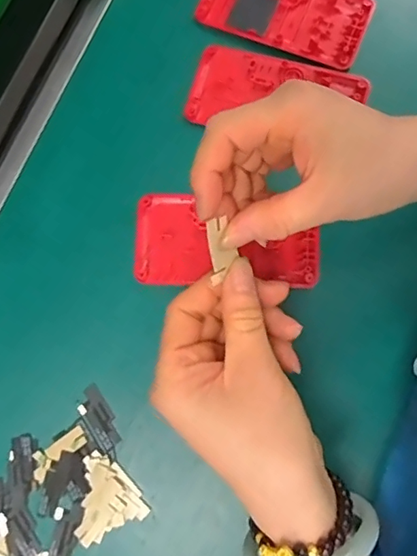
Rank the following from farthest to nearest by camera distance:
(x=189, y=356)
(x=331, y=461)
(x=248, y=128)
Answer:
(x=331, y=461) → (x=189, y=356) → (x=248, y=128)

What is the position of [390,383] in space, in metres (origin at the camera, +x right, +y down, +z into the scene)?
(0.123, 0.067, 0.350)

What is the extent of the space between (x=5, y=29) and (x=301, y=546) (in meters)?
0.46

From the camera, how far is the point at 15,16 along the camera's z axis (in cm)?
44.4

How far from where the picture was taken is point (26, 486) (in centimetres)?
34.0

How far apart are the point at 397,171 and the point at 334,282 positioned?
12.6 cm

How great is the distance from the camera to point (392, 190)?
22.4cm

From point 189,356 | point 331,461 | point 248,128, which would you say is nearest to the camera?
point 248,128

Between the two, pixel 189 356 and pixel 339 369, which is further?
pixel 339 369

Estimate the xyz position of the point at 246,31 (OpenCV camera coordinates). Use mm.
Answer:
(29, -184, 355)

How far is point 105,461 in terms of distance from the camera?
340 millimetres

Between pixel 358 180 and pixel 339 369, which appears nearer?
pixel 358 180

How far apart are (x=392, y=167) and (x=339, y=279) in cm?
12.8

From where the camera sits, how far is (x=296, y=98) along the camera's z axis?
0.20 m

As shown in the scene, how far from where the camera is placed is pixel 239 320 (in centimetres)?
23.9

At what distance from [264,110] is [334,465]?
233mm

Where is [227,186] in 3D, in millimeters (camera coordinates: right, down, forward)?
(10, -46, 241)

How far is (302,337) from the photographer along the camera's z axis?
33.2 centimetres

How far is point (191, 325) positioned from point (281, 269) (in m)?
0.11

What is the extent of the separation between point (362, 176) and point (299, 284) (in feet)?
0.41

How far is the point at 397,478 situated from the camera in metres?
0.34

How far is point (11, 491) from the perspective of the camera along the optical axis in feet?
1.12
